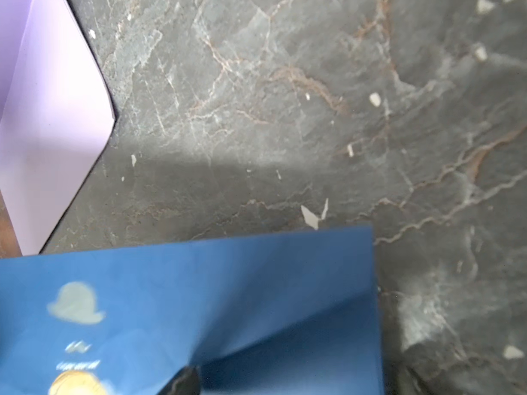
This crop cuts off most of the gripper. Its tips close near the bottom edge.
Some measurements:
What translation, sideways and vertical only, points the jaws at the purple sheet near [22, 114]?
Left: 21.6 centimeters and up: 5.4 centimeters
How far forward must the end effector still travel before its fingertips come level with the purple sheet?
16.6 centimeters
